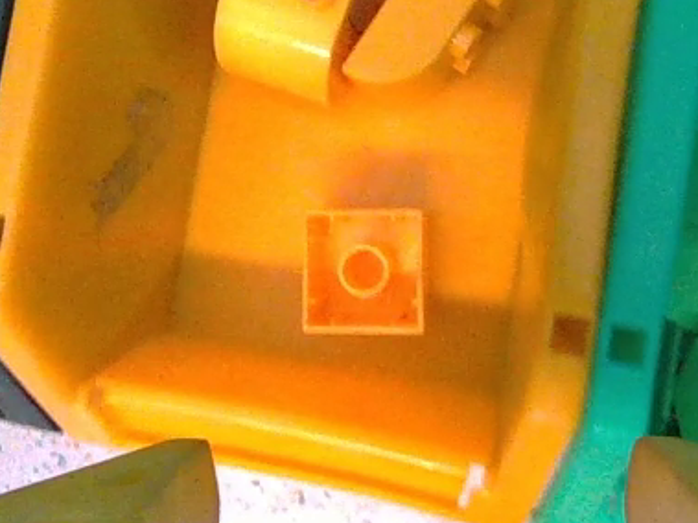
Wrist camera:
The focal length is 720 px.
Where in the image do you see the yellow bin, and how far from the camera (in mm)? It may not be in the frame, in which case answer None. Answer: 21,127, 146 mm
Tell me the distance between the camera and point 654,360. Answer: 123 mm, roughly.
